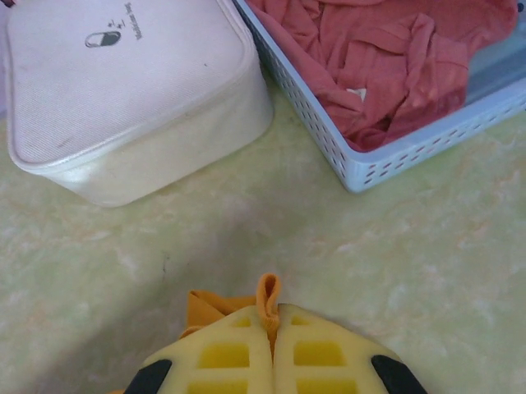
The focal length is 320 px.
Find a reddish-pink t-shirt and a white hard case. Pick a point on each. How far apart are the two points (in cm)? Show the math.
Reddish-pink t-shirt: pixel (386, 58), depth ≈ 31.9 cm
White hard case: pixel (123, 82), depth ≈ 27.6 cm
Difference across the image ≈ 24.8 cm
Depth difference = 31.9 - 27.6 = 4.3 cm
Total distance = sqrt(difference across the image^2 + depth difference^2) = sqrt(24.8^2 + 4.3^2) = 25.2 cm
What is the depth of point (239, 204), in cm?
30.8
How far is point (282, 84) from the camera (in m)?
0.33
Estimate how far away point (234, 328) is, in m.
0.08
